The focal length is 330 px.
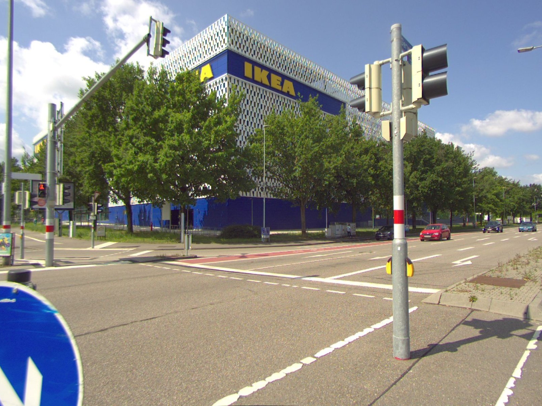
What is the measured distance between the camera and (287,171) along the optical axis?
33.9 meters

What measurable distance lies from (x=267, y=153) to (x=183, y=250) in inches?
675

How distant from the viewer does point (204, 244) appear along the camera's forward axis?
23899 mm

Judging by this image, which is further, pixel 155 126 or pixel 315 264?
pixel 155 126

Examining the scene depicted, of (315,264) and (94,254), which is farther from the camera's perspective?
(94,254)

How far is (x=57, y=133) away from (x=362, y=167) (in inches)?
1057

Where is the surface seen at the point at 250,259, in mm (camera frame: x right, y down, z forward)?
(-849, 2278, 13982)

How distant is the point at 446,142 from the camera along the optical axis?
6010 cm

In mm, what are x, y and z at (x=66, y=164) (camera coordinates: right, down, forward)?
(-25579, -4579, 41001)

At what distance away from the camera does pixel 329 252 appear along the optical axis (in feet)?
55.7

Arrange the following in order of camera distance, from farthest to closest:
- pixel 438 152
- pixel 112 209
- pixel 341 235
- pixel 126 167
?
1. pixel 112 209
2. pixel 438 152
3. pixel 341 235
4. pixel 126 167

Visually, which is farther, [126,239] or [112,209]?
[112,209]

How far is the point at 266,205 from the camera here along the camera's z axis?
168 ft

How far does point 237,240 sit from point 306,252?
1100cm

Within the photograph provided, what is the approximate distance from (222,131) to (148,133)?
6442mm

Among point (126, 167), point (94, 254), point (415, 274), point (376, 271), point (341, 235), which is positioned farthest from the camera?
point (341, 235)

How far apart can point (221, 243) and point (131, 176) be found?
10.8 metres

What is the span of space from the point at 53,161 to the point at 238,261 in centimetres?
876

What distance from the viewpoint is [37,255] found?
14717 mm

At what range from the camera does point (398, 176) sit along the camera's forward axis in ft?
132

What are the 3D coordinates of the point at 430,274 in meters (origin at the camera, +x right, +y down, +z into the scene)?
(4.22, 1.83, 8.94)

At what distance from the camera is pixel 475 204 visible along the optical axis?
7848 centimetres

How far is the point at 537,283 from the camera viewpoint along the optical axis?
22.6 feet
